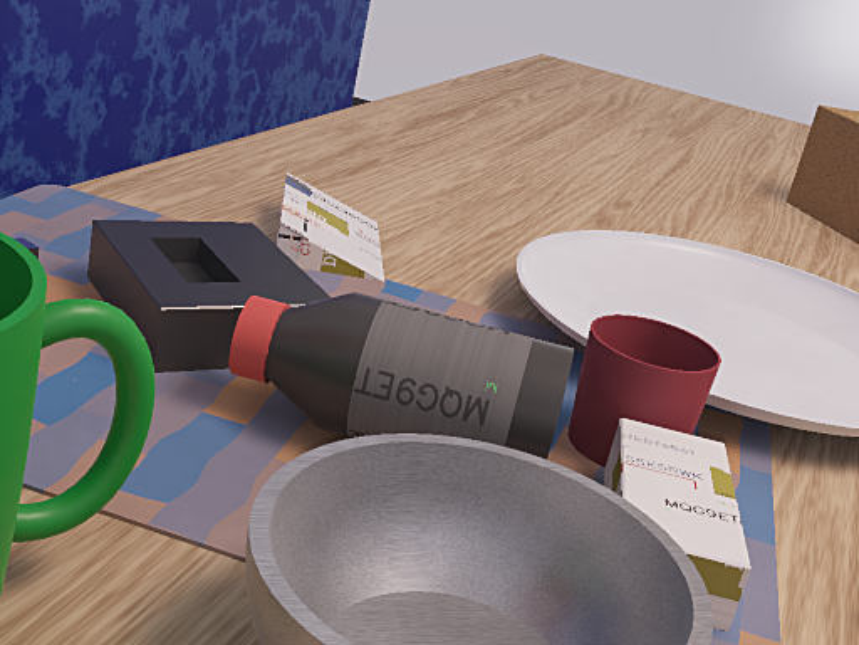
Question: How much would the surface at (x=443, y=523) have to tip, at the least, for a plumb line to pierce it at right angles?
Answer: 62 degrees.

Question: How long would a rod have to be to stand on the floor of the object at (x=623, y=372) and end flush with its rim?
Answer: 4.3 centimeters.

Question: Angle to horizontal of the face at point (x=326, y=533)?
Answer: 64 degrees.

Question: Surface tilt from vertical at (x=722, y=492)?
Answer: 90 degrees.

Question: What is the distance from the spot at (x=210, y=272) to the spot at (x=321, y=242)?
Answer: 9.1 centimeters.

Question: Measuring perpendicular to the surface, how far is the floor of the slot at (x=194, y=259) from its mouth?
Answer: 1.2 centimeters.

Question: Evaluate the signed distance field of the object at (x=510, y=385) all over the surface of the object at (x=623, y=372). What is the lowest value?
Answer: 1.2 centimeters.

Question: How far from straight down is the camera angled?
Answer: 68 degrees.

